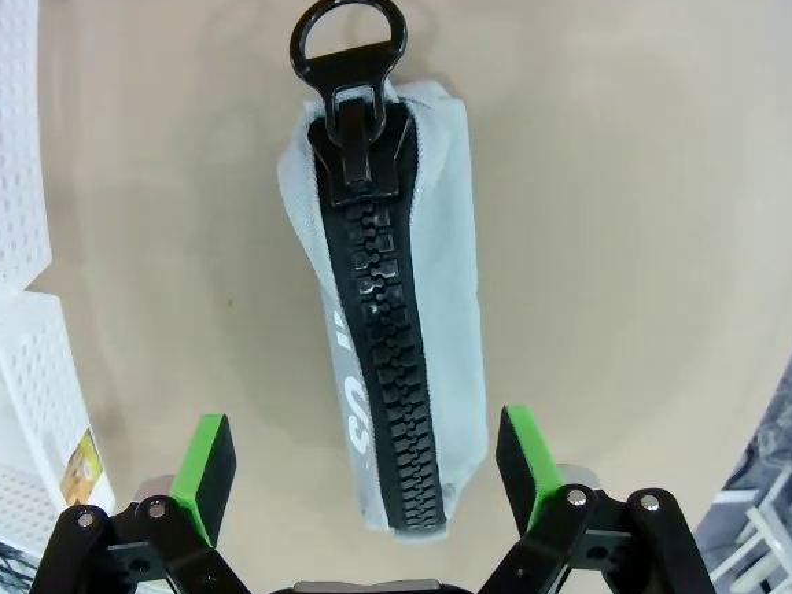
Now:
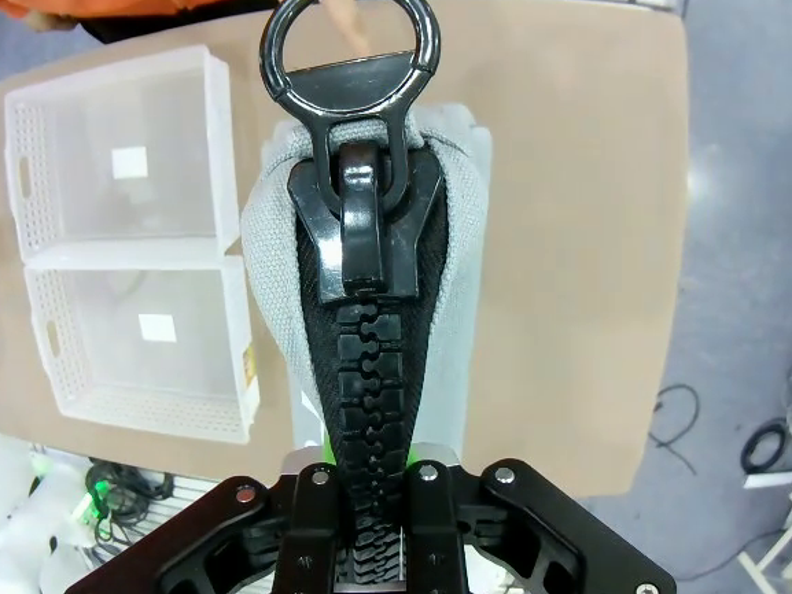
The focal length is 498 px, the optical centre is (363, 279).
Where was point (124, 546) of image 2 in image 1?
[8, 573]
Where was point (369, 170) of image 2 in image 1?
moved
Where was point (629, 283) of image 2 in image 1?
[722, 392]
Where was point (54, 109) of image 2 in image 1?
out of view
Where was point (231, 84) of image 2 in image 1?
out of view
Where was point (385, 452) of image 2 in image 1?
on the gripper
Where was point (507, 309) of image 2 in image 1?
hidden
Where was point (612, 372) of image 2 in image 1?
hidden
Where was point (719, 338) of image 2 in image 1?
hidden
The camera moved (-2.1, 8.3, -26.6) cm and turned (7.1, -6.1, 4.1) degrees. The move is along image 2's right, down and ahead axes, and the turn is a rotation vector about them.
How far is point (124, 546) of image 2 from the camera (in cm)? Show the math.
In image 1: (8, 573)
Lens distortion: too large to triangulate
Depth ≈ 86.4 cm
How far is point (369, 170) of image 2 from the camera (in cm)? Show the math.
In image 1: it moved, so can't triangulate
Depth ≈ 10.6 cm
